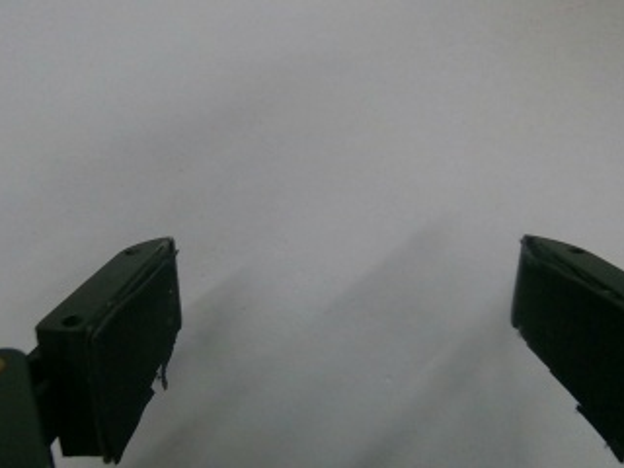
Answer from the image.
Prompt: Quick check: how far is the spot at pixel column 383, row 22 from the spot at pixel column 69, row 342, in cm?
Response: 16.0 cm or so.

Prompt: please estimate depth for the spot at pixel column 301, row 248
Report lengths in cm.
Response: Roughly 12.7 cm from the viewpoint.

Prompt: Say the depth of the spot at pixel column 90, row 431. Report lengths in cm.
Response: It's roughly 6.4 cm from the lens.

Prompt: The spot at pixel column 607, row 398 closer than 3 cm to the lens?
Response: No

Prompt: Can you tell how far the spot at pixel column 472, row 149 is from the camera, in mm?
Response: Maybe 144 mm.

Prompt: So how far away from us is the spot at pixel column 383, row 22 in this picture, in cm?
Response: The spot at pixel column 383, row 22 sits about 16.8 cm away.

